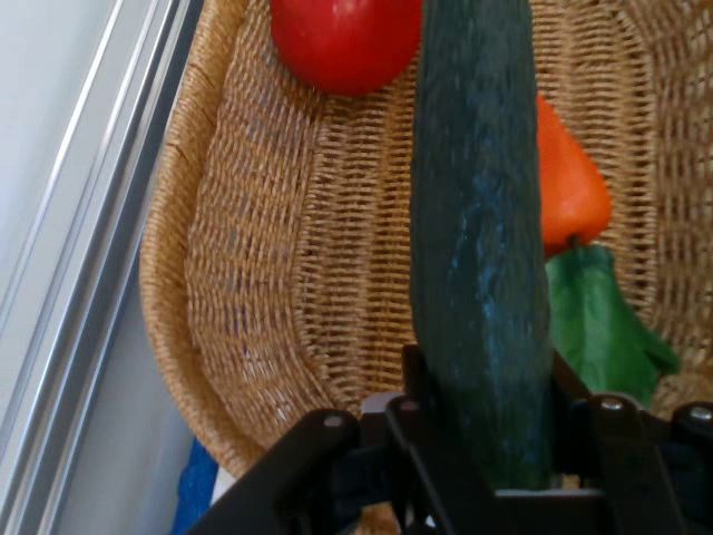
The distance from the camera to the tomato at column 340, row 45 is 333 millimeters.
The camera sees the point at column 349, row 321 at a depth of 334 millimeters.
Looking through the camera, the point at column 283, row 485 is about 113 millimeters away.
